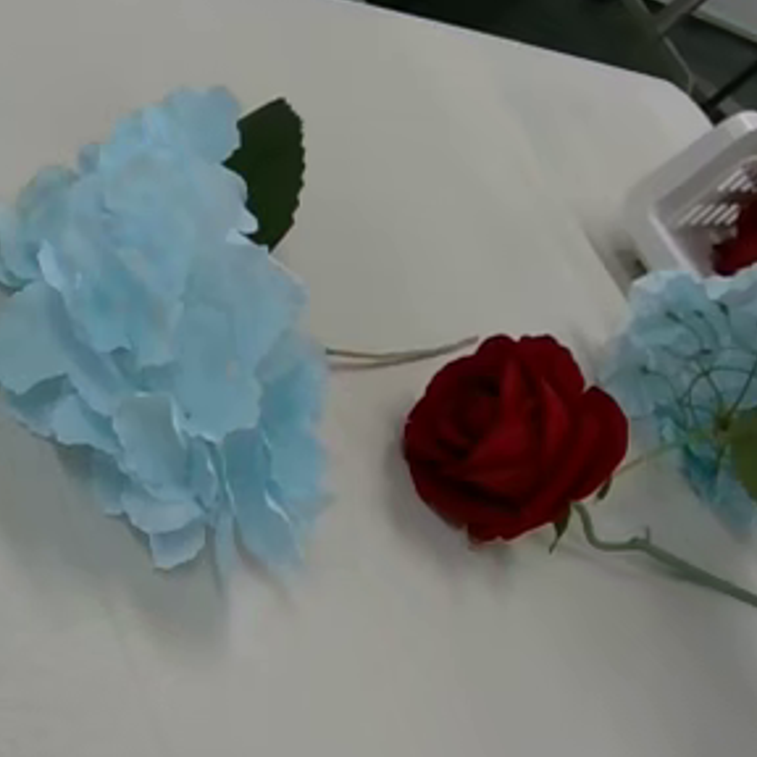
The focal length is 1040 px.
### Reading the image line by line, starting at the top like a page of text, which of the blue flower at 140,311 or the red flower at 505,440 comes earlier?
The blue flower

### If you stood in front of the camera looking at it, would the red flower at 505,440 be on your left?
Yes

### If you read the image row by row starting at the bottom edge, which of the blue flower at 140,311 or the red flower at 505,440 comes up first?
The red flower

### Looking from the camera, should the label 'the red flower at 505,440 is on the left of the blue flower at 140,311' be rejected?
Yes

